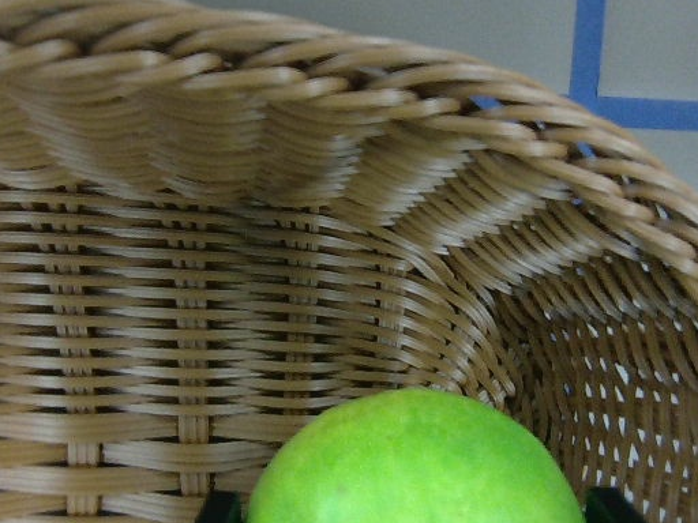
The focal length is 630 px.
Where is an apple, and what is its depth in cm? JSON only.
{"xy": [412, 500], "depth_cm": 13.6}
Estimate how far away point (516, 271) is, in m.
0.191
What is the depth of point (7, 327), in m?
0.177
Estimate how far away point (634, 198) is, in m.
0.143
